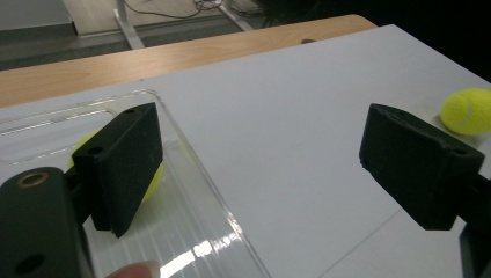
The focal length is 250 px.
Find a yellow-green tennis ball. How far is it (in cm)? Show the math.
Position in the image: (466, 108)
Edges: (465, 89), (465, 134)
Size in the image = 134 - 89 = 45 px
Actual size ≈ 6.2 cm
Depth = focal length × actual size / size in the image = 250 × 6.2 / 45 = 34.4 cm
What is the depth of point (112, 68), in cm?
36.9
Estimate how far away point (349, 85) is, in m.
0.403
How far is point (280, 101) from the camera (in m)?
0.346
